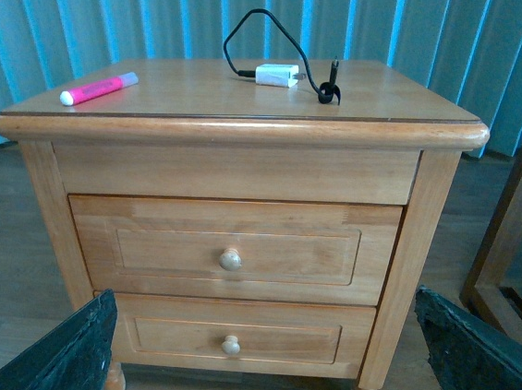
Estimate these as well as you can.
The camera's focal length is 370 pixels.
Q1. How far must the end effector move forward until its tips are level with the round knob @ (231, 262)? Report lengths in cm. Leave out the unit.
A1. 25.7

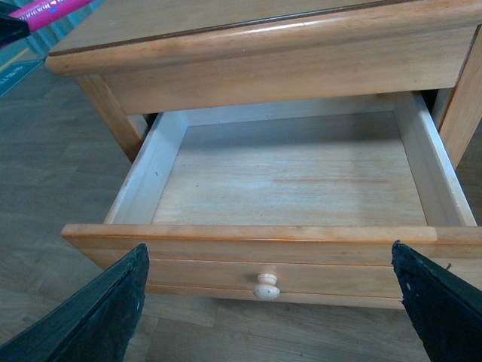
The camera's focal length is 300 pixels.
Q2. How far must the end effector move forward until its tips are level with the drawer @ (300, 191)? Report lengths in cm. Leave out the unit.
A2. 25.3

